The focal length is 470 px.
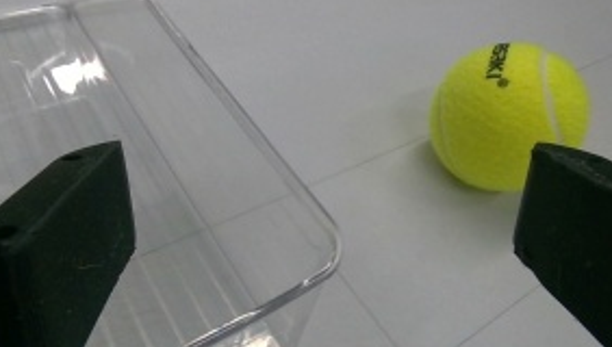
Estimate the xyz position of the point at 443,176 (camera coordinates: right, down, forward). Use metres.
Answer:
(0.068, 0.002, 0.235)

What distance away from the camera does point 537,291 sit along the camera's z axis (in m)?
0.197

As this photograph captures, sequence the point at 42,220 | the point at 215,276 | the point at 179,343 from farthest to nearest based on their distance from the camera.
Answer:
the point at 215,276, the point at 179,343, the point at 42,220

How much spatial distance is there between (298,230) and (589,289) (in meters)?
0.128

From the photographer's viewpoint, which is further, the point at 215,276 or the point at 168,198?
the point at 168,198

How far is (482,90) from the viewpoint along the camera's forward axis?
0.196 metres

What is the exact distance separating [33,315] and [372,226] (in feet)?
0.511

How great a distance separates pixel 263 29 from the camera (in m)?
0.296

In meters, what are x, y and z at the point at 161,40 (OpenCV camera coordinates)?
(-0.082, -0.075, 0.272)

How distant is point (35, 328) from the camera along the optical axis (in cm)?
6.6

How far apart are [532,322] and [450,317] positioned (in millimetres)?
35

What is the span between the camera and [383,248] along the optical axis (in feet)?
0.650

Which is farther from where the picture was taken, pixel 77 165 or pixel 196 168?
pixel 196 168

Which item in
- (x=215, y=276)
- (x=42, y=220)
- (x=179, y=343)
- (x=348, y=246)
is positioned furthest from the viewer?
(x=348, y=246)

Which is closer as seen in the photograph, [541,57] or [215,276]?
[215,276]

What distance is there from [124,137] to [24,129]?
0.143 ft

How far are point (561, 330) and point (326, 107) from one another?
15.1cm

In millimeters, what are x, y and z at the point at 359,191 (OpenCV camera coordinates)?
(24, 9, 218)

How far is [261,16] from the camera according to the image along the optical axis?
1.003 ft

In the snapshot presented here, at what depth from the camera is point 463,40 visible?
0.329 meters

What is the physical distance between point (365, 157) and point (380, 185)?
0.061 ft

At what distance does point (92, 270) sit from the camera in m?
0.081

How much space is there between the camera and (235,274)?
177 mm
